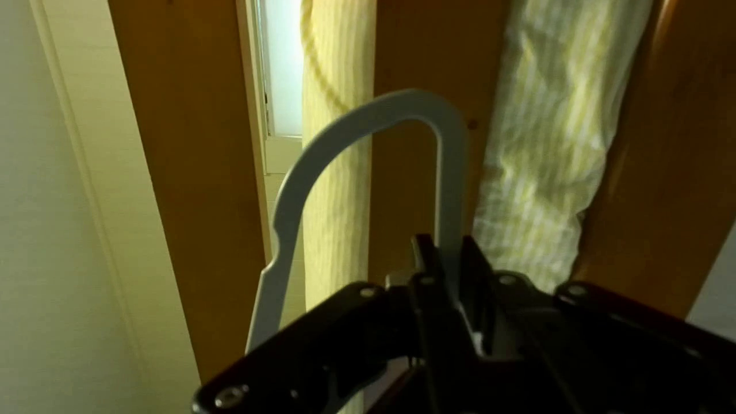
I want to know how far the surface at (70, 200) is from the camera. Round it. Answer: 130 centimeters.
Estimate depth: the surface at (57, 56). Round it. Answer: 116 centimeters.
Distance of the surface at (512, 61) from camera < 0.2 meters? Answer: No.
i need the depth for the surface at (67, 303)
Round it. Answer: 139 centimeters.
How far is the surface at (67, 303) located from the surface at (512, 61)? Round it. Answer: 162 centimeters.
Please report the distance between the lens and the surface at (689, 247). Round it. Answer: 29 centimeters.
